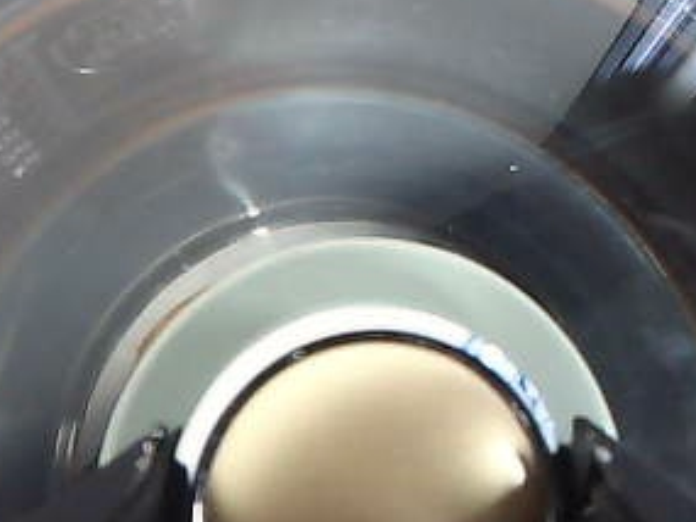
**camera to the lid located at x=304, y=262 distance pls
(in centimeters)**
Estimated at 15.5 cm.

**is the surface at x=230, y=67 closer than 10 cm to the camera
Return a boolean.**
false

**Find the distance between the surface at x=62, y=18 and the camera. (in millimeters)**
About 195 mm.

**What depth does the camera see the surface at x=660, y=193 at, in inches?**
Close to 8.1 in.

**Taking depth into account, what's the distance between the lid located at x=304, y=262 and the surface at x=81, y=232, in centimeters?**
6.9 cm or so.

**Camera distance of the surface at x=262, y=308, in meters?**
It's roughly 0.151 m from the lens.

